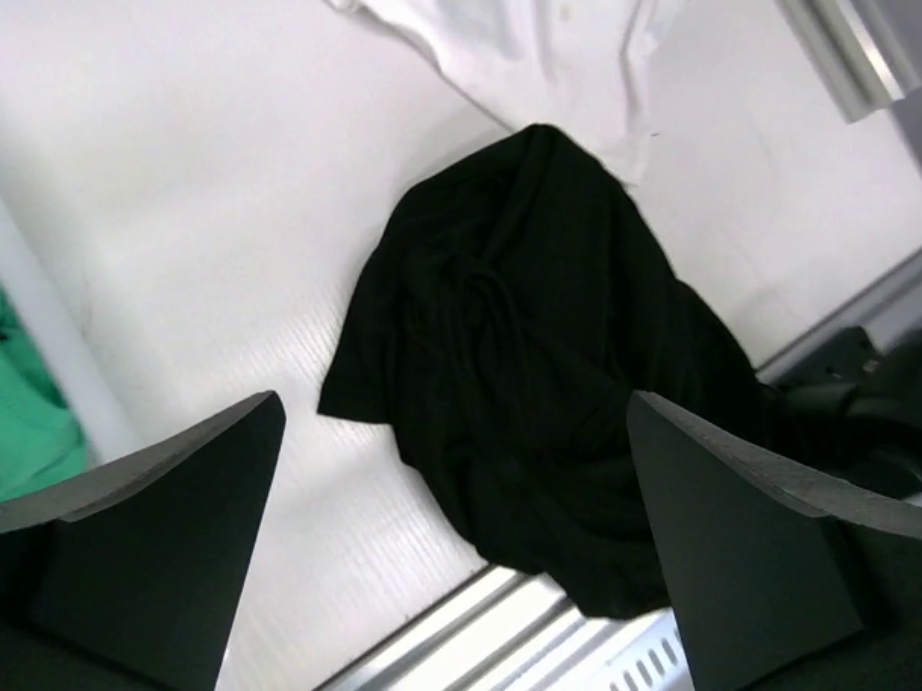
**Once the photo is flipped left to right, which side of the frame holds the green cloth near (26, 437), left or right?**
right

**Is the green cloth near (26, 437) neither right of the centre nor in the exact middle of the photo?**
yes

